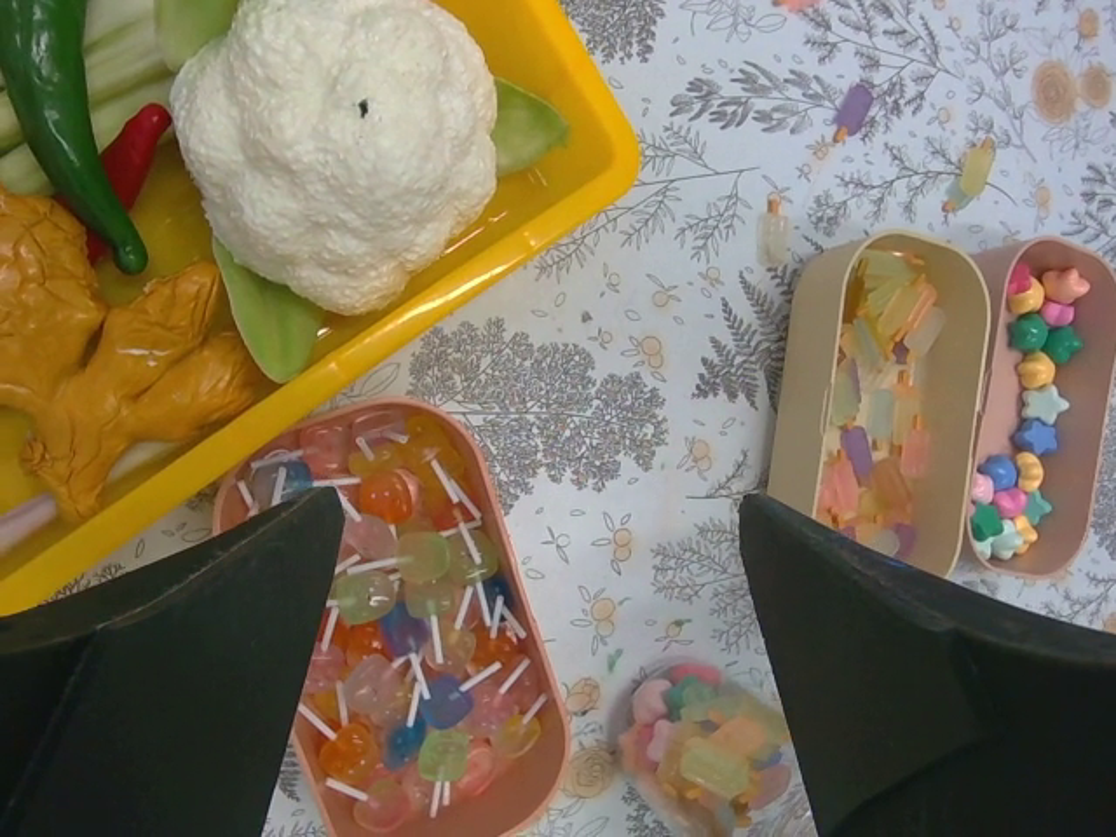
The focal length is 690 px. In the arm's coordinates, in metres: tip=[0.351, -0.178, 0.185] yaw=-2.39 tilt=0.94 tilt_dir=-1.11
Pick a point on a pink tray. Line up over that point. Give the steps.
Pink tray: pixel (517, 797)
Going straight down, the gripper lands at: (413, 469)
Gap right in the picture ≈ 0.044 m
Gap up in the picture ≈ -0.143 m
Picture right, in the arm's axes = (cos(yaw), sin(yaw)) = (cos(-2.39), sin(-2.39)) = (-0.731, -0.683)
Picture up, in the arm's axes = (-sin(yaw), cos(yaw)) = (0.683, -0.731)
Move = gap right · picture right + gap up · picture up = 0.044 · (-0.731, -0.683) + (-0.143) · (0.683, -0.731) = (-0.130, 0.074) m
Goal = tip + move = (0.351, -0.178) + (-0.130, 0.074) = (0.221, -0.104) m
Distance to move = √((-0.130)² + 0.074²) = 0.150 m
Lined up to begin with (within 0.02 m)? 0.150 ≥ 0.02, so no
